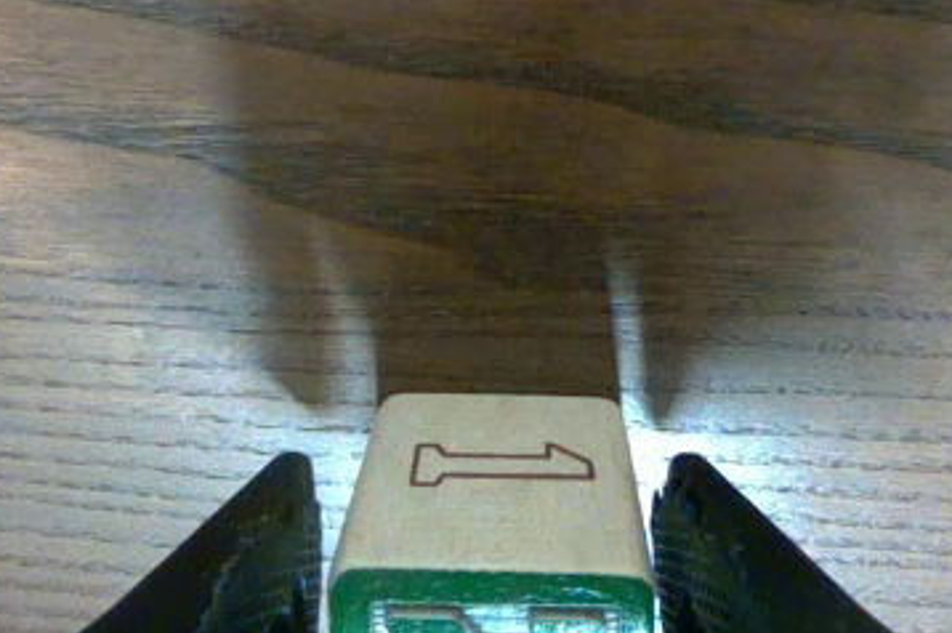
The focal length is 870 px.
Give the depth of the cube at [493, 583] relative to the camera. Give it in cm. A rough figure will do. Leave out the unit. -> 8
